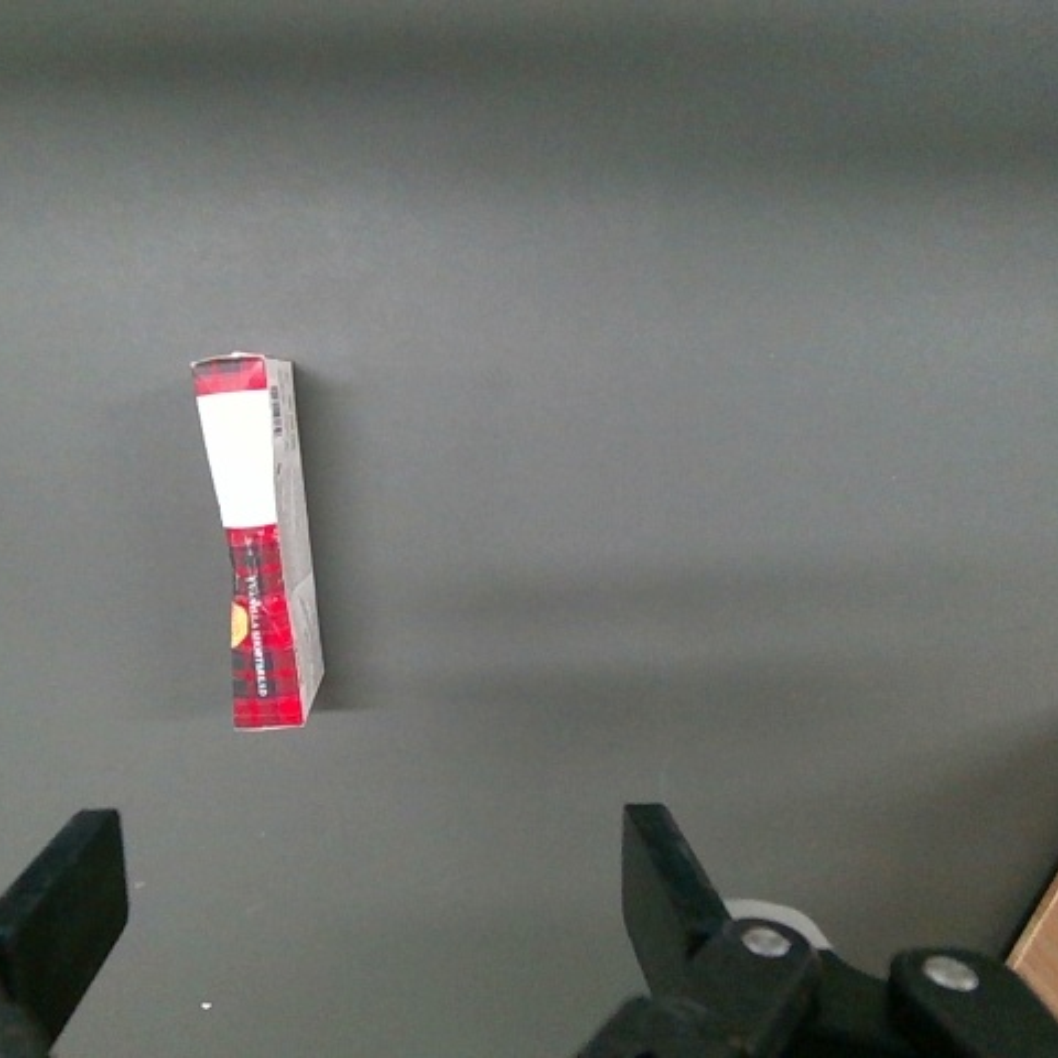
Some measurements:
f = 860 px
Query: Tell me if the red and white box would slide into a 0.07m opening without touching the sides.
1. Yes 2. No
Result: 1
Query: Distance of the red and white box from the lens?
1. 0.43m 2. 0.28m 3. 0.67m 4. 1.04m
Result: 1
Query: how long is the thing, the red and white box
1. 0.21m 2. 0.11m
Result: 1
